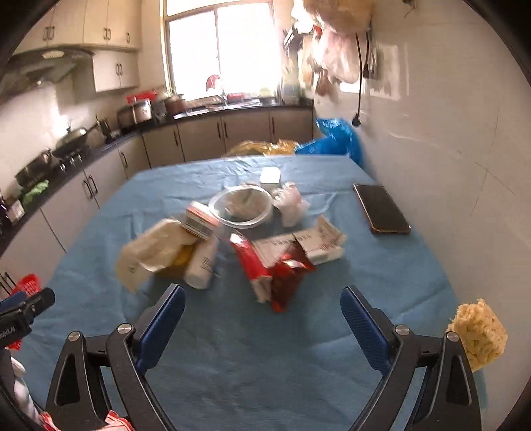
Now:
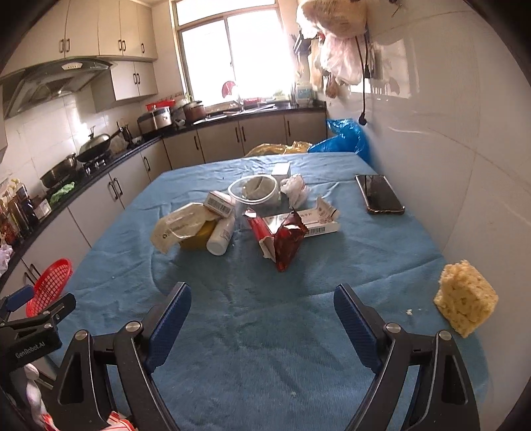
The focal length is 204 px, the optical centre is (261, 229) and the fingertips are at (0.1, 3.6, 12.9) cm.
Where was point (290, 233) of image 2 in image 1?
[292, 273]
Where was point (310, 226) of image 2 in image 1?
[311, 254]
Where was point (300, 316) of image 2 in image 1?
[303, 371]
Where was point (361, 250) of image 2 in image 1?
[368, 282]
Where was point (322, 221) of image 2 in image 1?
[324, 247]
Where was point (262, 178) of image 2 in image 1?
[252, 191]
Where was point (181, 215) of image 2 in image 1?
[153, 239]
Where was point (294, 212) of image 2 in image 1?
[294, 240]
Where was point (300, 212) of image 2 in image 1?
[297, 234]
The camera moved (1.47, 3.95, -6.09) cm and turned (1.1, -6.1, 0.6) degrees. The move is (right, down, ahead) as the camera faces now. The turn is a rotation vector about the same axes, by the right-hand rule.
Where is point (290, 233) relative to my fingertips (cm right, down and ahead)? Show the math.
Match in image 1: (292, 273)
Lens distortion: small
With the camera's turn undone = (292, 273) rotated by (-1.1, 6.1, -0.6) degrees = (315, 278)
Disparity in y = 278 − 233 = 45 px
Pixels from centre = 278 − 229 = 49 px
Depth = (focal length × move down − pixels from centre × move ahead) / disparity = (204 × 3.95 − 49 × (-6.09)) / 45 = (805.8 − (-298.41)) / 45 = 1104.21 / 45 = 24.5 cm
Right of the camera = (x − centre x) × depth / focal length = (290 − 261) × 24.5 / 204 = 3.5 cm
Down from the camera = (y − centre y) × depth / focal length = (233 − 229) × 24.5 / 204 = 0.5 cm
From the fingertips = (right, down, depth) − fingertips = (3.5, 0.5, 24.5) − (0.1, 3.6, 12.9) = (3.4, -3.1, 11.6) cm
Would closing now pinch that exact spot? no
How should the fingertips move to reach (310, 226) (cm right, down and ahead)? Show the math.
Match in image 1: (311, 254)
Lens distortion: small
With the camera's turn undone = (311, 254) rotated by (-1.1, 6.1, -0.6) degrees = (335, 258)
Disparity in y = 258 − 226 = 32 px
Pixels from centre = 258 − 229 = 29 px
Depth = (focal length × move down − pixels from centre × move ahead) / disparity = (204 × 3.95 − 29 × (-6.09)) / 32 = (805.8 − (-176.61)) / 32 = 982.41 / 32 = 30.7 cm
Right of the camera = (x − centre x) × depth / focal length = (310 − 261) × 30.7 / 204 = 7.4 cm
Down from the camera = (y − centre y) × depth / focal length = (226 − 229) × 30.7 / 204 = -0.5 cm
From the fingertips = (right, down, depth) − fingertips = (7.4, -0.5, 30.7) − (0.1, 3.6, 12.9) = (7.3, -4.1, 17.8) cm
Would closing now pinch that exact spot? no
